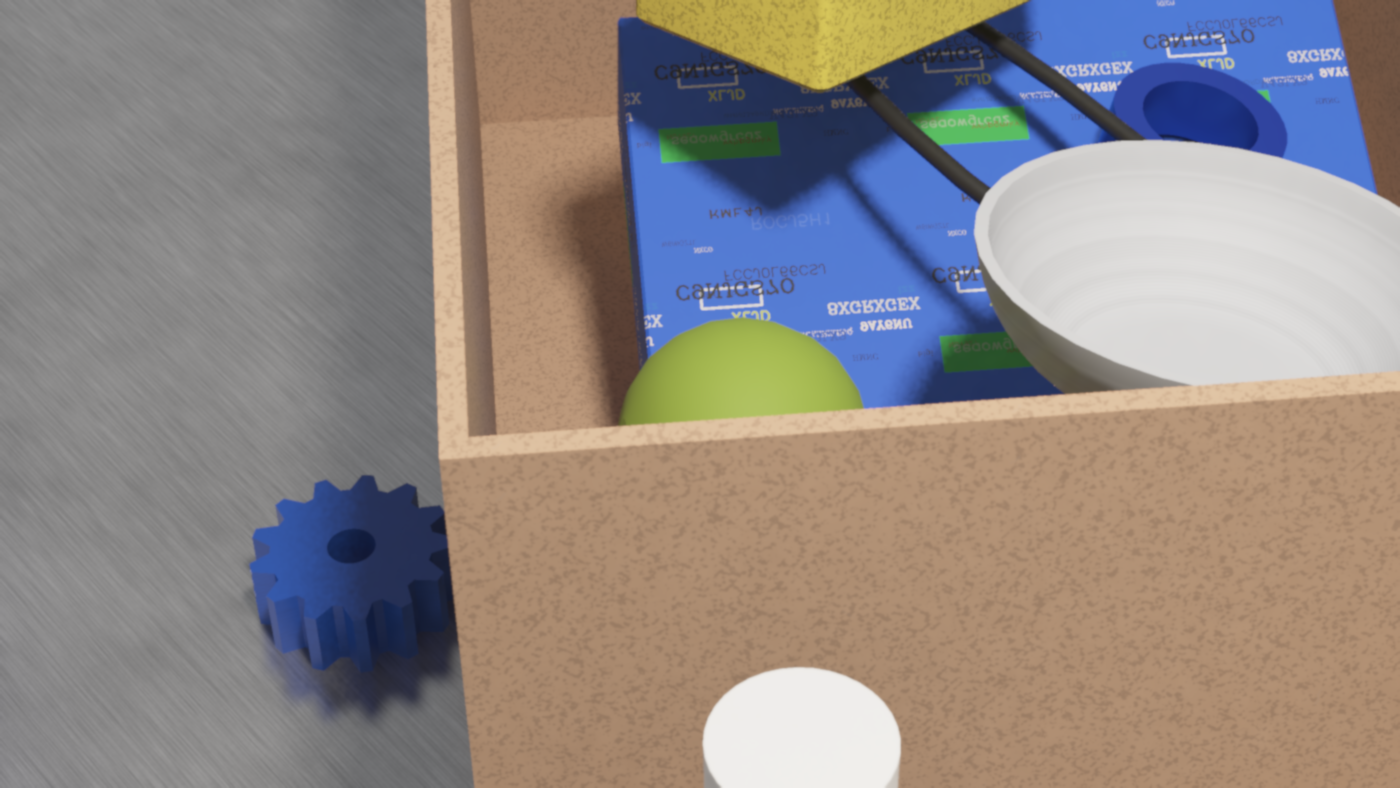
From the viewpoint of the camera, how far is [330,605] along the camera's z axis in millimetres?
699

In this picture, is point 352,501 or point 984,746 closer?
point 984,746

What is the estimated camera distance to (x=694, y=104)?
717 millimetres

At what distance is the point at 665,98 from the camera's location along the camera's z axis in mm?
717

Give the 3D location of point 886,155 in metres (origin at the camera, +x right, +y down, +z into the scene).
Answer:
(0.052, -0.066, 0.711)

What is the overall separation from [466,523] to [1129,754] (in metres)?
0.153

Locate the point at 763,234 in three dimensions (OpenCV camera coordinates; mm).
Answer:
(17, -43, 700)

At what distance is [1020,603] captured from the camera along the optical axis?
493 mm

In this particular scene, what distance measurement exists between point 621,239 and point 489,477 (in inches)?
15.40

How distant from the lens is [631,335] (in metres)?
0.808

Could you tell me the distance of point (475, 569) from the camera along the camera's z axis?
0.473 meters

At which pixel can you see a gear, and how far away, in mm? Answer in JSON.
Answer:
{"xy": [353, 573], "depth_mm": 708}

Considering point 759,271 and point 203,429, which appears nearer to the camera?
point 759,271

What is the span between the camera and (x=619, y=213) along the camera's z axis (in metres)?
0.853

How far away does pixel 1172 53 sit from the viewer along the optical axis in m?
0.728

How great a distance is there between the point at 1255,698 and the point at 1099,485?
2.94 inches

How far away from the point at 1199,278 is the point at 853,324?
10.8 centimetres

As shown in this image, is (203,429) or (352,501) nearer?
(352,501)
